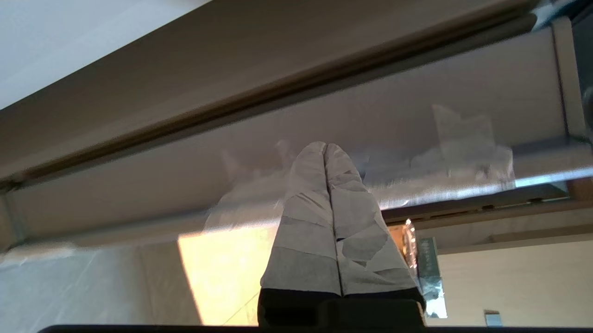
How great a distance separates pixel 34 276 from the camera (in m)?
0.924

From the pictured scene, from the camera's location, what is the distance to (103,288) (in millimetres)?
1086

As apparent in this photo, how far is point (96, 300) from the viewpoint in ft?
3.465

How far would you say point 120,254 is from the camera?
1.179 meters

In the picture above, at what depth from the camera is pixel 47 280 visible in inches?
37.41

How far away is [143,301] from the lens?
1207 millimetres
